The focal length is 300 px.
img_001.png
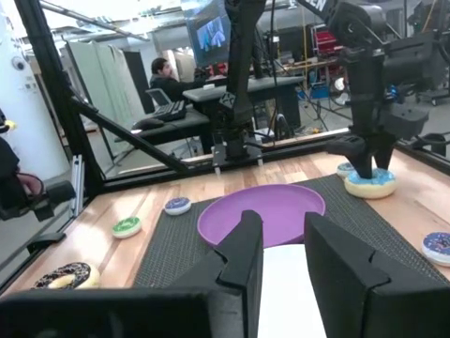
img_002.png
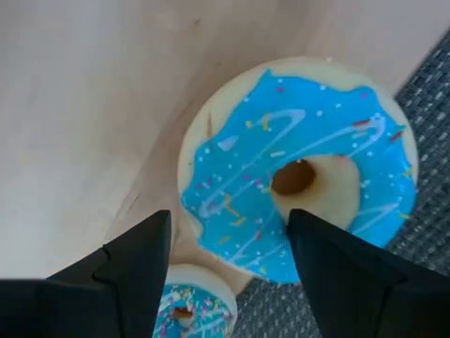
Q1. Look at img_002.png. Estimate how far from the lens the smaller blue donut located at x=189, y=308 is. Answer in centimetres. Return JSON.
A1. {"result_cm": 13.1}

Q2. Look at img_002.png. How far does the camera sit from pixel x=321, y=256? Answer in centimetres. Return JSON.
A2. {"result_cm": 8.2}

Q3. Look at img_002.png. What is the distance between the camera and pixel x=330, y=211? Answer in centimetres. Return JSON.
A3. {"result_cm": 10.8}

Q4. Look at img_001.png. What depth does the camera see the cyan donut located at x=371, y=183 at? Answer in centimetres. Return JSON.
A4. {"result_cm": 47.9}

